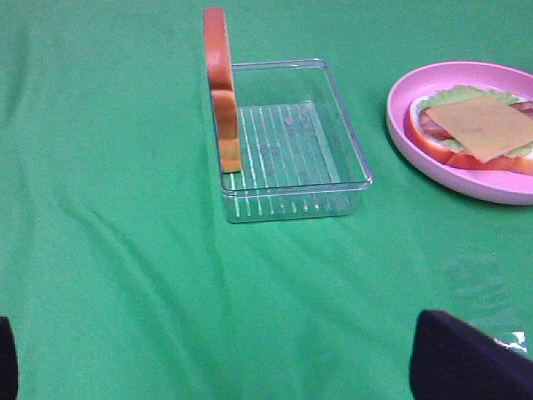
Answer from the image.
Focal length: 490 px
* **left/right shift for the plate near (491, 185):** right: 0.253m
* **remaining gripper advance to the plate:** 0.321m
